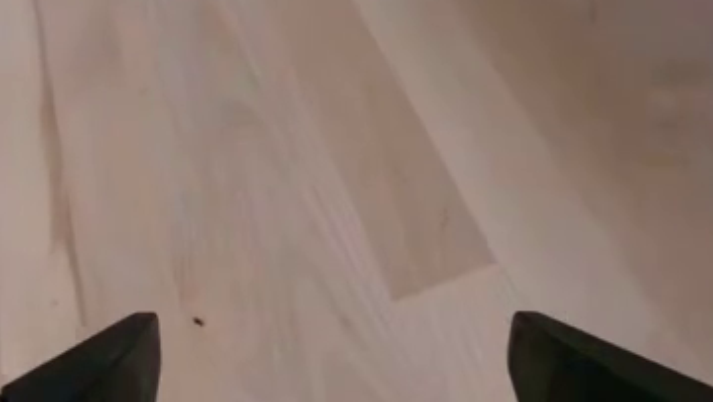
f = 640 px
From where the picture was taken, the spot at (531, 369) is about 0.102 m away.
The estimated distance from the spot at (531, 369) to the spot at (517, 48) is 0.271 m.
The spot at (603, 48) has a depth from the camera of 0.340 m.
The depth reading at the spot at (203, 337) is 0.284 m.
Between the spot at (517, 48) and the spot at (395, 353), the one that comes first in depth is the spot at (395, 353).
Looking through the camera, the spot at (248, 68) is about 0.362 m away.
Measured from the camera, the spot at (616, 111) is 0.321 m away.
